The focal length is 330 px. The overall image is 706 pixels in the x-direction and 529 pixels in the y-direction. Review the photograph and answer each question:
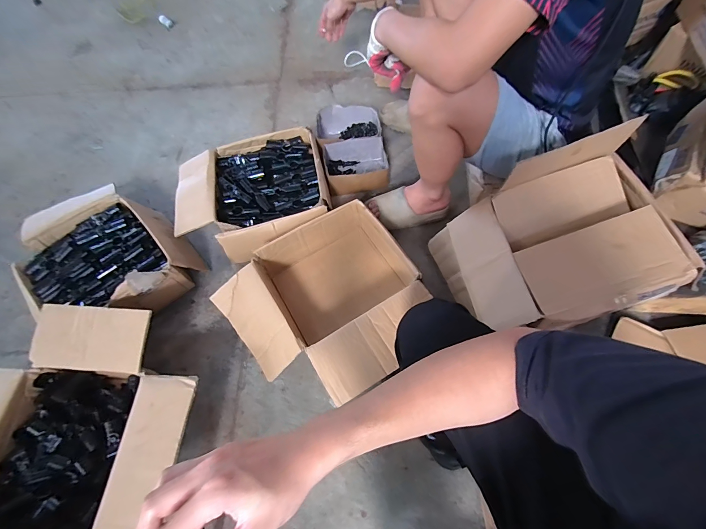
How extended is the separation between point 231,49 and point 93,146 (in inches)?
27.87

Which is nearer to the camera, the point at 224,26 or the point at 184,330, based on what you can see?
the point at 184,330

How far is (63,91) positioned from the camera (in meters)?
1.423

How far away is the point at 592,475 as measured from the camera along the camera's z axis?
8.97 inches

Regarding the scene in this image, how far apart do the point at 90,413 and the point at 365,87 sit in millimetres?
1366

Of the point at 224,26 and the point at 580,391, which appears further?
the point at 224,26

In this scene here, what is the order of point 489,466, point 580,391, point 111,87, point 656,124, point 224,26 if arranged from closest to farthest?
point 580,391
point 489,466
point 656,124
point 111,87
point 224,26

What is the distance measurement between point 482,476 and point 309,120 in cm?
120.7

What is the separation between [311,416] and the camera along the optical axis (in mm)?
772

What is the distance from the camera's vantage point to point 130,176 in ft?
3.848

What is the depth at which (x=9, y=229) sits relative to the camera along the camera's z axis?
1073mm

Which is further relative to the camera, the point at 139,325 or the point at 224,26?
the point at 224,26

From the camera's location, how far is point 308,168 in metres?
0.990

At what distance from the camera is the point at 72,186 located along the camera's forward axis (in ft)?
3.895

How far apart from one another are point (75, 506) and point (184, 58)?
1.648 m

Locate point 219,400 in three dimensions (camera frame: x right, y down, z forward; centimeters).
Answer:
(-32.0, 32.7, 79.1)

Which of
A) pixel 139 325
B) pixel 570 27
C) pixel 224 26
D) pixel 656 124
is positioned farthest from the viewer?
pixel 224 26

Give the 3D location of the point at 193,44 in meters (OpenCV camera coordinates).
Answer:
(-0.747, -1.034, 1.546)

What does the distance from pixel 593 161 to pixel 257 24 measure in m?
1.606

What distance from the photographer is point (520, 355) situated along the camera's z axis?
30.1 cm

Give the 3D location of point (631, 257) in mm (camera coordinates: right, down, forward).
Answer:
(522, -13, 618)

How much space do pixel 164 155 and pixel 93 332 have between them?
734 millimetres

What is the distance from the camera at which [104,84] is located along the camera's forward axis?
1430 millimetres
